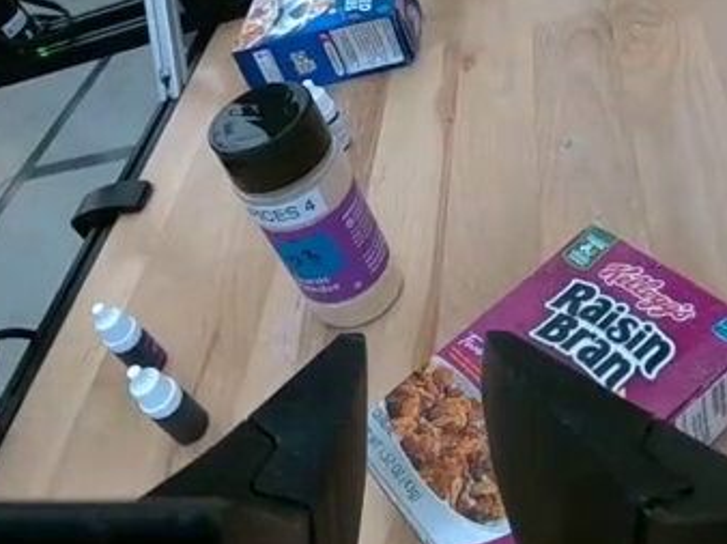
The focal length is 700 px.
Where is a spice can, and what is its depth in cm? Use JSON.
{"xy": [304, 203], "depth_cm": 27.4}
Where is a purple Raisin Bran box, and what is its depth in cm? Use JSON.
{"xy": [609, 327], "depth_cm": 22.8}
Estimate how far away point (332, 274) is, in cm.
30.0
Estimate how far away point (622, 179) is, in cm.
32.9
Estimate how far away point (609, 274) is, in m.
0.243
